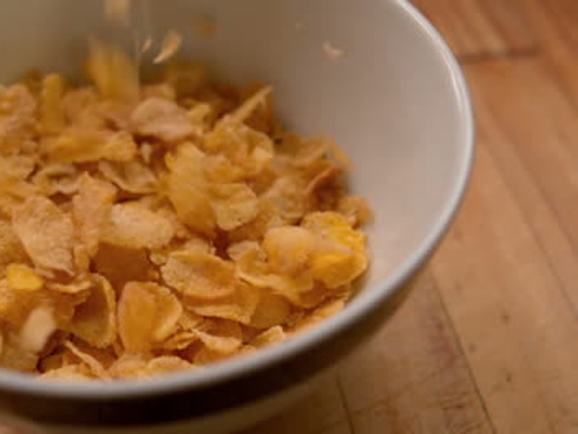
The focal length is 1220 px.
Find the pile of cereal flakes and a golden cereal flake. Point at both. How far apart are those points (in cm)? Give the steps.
Pile of cereal flakes: at (123, 227), depth ≈ 28.8 cm
Golden cereal flake: at (45, 234), depth ≈ 28.4 cm
Offset across the image ≈ 1.8 cm
Depth offset = 28.8 - 28.4 = 0.4 cm
Straight-line distance = sqrt(offset across the image^2 + depth offset^2) = sqrt(1.8^2 + 0.4^2) = 1.8 cm
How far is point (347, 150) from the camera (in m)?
0.314
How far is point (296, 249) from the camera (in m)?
0.280
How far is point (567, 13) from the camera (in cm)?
39.8
